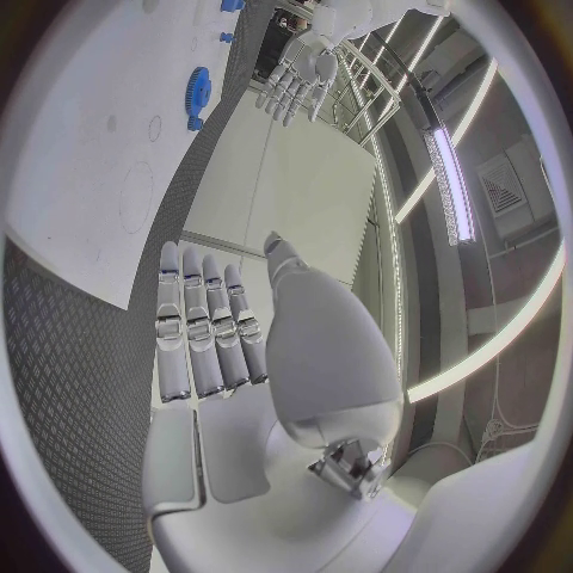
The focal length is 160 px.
nearer the camera, point (353, 256) or point (381, 173)	Point (353, 256).
point (313, 173) camera distance	3 feet.
point (396, 257) vs point (164, 228) farther	Point (396, 257).
point (406, 173) camera range	5 feet.
depth reading for point (423, 252)	5 feet.
point (313, 173)–point (353, 256) distance	2 feet.
